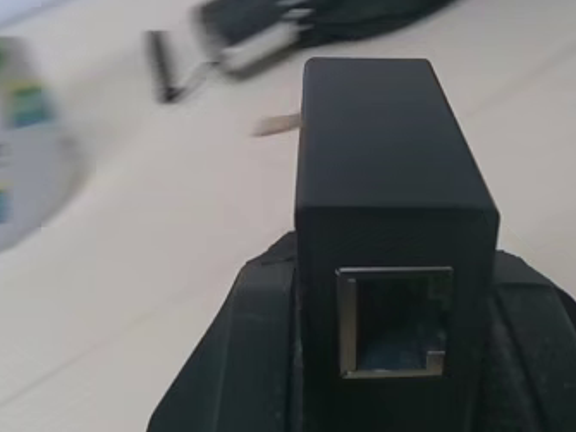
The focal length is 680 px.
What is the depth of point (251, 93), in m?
0.331
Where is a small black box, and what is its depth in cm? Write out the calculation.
Position in the image: (398, 221)
Edges: (301, 318), (489, 318)
Apparent size = 489 - 301 = 188 px
Real size: about 1.9 cm
Distance = focal length * real size / apparent size = 680 * 1.9 / 188 = 6.9 cm
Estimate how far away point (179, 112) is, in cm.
33.3
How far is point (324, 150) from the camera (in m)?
0.077
